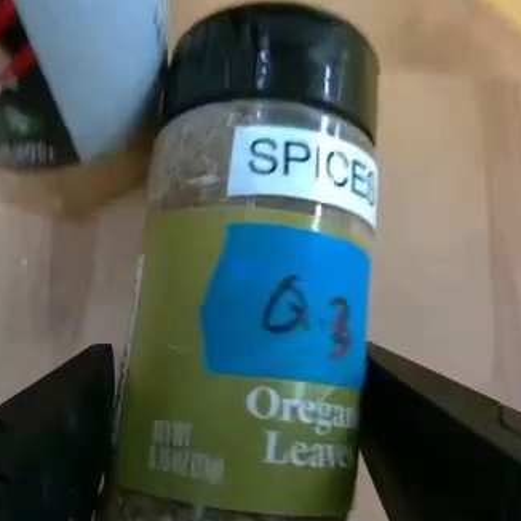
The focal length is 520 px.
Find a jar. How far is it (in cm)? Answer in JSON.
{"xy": [227, 496], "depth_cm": 7.5}
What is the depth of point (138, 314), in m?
0.089
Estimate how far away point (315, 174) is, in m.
0.082
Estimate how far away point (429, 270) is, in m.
0.127
